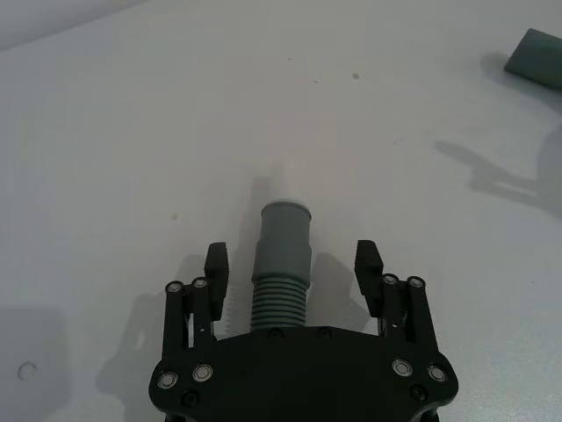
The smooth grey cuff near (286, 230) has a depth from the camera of 166 millimeters.
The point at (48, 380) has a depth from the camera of 168 millimeters.
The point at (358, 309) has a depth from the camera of 180 millimeters.
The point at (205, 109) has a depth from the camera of 249 millimeters.
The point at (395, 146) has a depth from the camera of 232 millimeters.
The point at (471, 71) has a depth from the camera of 268 millimeters.
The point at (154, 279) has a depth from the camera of 191 millimeters.
